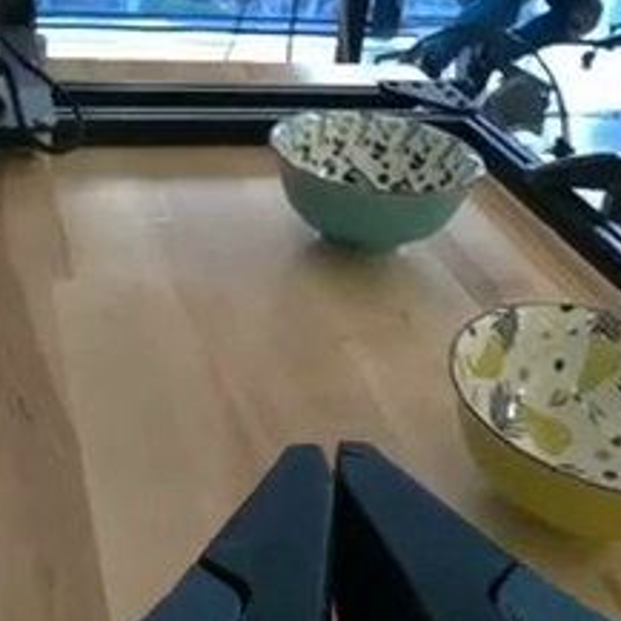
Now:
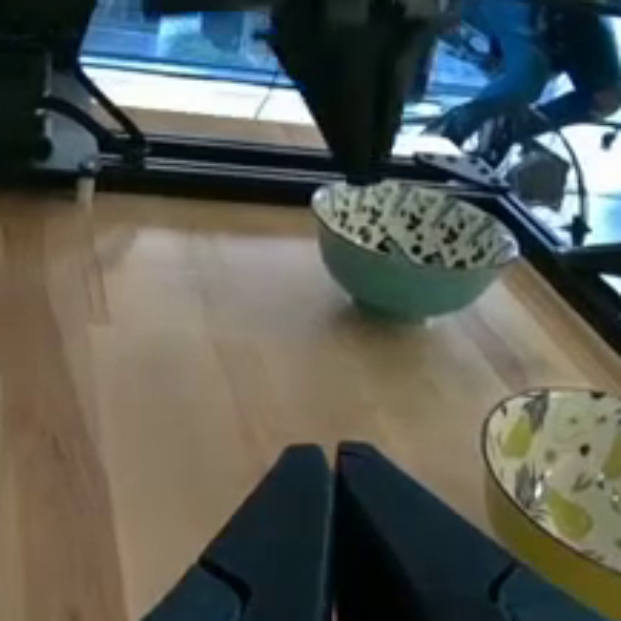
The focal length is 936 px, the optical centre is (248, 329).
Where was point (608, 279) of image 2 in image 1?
[581, 192]
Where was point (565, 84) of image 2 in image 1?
[540, 5]
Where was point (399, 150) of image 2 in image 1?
[363, 80]
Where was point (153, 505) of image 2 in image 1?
[123, 455]
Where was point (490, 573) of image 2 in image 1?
on the gripper
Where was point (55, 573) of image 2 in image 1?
[26, 532]
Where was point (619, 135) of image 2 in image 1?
[599, 53]
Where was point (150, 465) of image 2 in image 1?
[119, 416]
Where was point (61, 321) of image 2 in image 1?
[23, 281]
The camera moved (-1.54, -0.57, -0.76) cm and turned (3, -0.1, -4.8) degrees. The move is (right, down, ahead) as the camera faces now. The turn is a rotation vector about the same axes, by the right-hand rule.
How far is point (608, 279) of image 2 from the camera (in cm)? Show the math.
In image 1: (581, 192)
Lens distortion: small
Corrected for the turn = (581, 192) rotated by (-3, 0.1, 4.8) degrees = (589, 270)
Parallax in x = 589 - 608 = -19 px
Pixels from centre = 589 - 248 = 341 px
Depth = (focal length * move right - pixels from centre * move ahead) / parallax = (936 * (-1.54) - 341 * (-0.76)) / (-19) = (-1441.44 - (-259.16)) / (-19) = -1182.28 / (-19) = 62.2 cm
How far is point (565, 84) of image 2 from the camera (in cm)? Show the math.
In image 1: (540, 5)
Lens distortion: small
Corrected for the turn = (540, 5) rotated by (-3, 0.1, 4.8) degrees = (561, 84)
Parallax in x = 561 - 565 = -4 px, too small to triangulate
Estimated depth: about 323.2 cm
